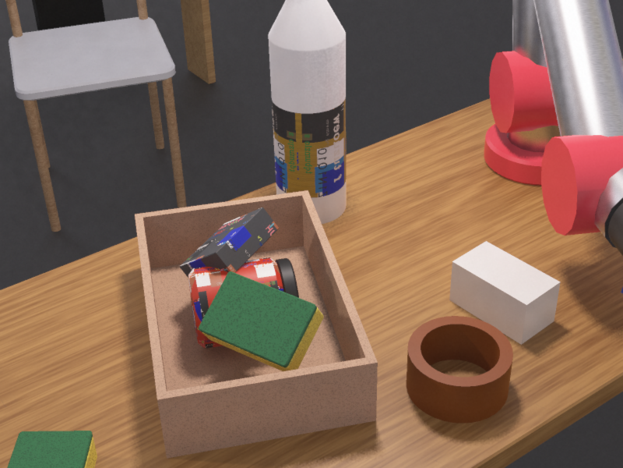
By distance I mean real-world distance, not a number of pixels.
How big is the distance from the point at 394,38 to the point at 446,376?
3.176m

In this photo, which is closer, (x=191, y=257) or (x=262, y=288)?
(x=262, y=288)

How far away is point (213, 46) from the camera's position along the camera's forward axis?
12.791ft

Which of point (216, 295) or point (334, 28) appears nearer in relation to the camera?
point (216, 295)

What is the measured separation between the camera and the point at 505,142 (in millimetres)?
1272

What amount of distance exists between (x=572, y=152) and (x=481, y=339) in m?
0.212

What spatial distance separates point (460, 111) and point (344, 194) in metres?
0.314

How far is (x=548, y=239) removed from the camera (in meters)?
1.150

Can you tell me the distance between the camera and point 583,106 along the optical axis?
101.4 cm

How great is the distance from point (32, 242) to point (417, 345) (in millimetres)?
2082

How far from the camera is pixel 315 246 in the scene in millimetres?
1065

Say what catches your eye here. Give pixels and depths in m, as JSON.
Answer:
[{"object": "block", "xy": [504, 292], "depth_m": 0.985}]

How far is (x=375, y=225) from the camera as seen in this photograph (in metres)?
1.182

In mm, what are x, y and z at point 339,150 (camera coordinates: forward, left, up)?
(1146, -34, 99)

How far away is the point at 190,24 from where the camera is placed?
356.0 centimetres

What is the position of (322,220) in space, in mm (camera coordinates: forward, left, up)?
(1184, -14, 17)

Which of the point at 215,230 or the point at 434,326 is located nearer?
the point at 434,326

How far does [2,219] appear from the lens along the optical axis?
289.7cm
